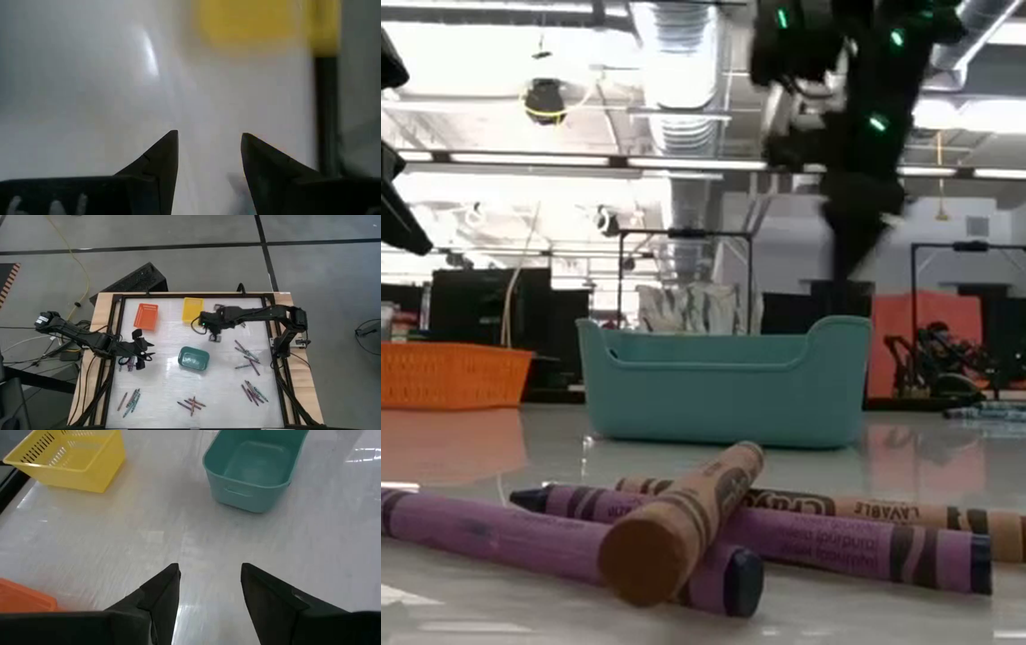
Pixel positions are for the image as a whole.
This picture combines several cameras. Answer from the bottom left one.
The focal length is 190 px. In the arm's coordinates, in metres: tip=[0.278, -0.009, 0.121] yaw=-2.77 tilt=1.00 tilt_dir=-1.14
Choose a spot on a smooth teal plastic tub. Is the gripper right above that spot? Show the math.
Smooth teal plastic tub: pixel (255, 465)
Spot straight below the gripper: (211, 621)
Error right in the picture ≈ 0.079 m
Error up in the picture ≈ 0.211 m
Picture right, in the arm's axes = (cos(yaw), sin(yaw)) = (cos(-2.77), sin(-2.77)) = (-0.932, -0.363)
Picture up, in the arm's axes = (-sin(yaw), cos(yaw)) = (0.363, -0.932)
Move = error right × picture right + error up × picture up = 0.079 × (-0.932, -0.363) + 0.211 × (0.363, -0.932) = (0.003, -0.225) m
New position = tip + move = (0.278, -0.009) + (0.003, -0.225) = (0.281, -0.234) m
Length of the move = √(0.003² + (-0.225)²) = 0.225 m
Lined up (within 0.02 m)? 0.225 ≥ 0.02, so no
